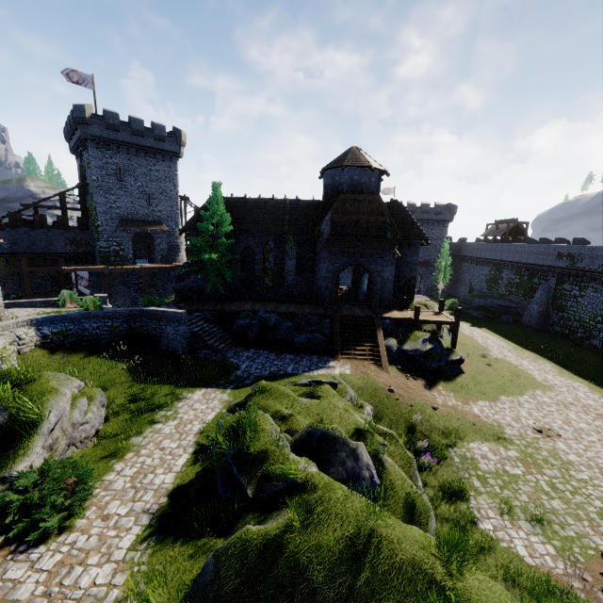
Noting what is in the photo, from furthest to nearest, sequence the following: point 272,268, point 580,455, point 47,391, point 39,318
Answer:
point 272,268, point 39,318, point 580,455, point 47,391

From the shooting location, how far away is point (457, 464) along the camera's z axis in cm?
1347

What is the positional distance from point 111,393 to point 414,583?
47.3 ft

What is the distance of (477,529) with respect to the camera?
10.4 meters

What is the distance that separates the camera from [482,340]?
3116cm

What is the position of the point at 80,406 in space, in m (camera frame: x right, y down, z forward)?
(-7.40, 3.52, 10.09)

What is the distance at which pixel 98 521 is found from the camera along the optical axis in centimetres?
743

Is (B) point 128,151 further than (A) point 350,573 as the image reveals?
Yes

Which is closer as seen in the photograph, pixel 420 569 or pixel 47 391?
pixel 420 569

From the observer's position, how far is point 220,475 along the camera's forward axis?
8.13 meters

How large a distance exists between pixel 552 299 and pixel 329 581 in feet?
143

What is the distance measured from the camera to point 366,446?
11031 millimetres

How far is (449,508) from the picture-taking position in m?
11.2

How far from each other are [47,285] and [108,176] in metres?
14.4

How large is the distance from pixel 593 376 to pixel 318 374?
75.5ft

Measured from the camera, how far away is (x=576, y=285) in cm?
3347

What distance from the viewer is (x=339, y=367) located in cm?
1838

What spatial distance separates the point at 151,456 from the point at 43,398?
3.70 metres

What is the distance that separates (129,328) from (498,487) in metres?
21.5

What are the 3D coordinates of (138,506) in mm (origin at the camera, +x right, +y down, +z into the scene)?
(-4264, 5376, 7910)

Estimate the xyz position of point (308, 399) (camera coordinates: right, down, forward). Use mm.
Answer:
(304, 4230, 12953)

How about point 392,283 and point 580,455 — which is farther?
point 392,283

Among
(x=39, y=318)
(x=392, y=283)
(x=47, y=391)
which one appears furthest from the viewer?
(x=392, y=283)
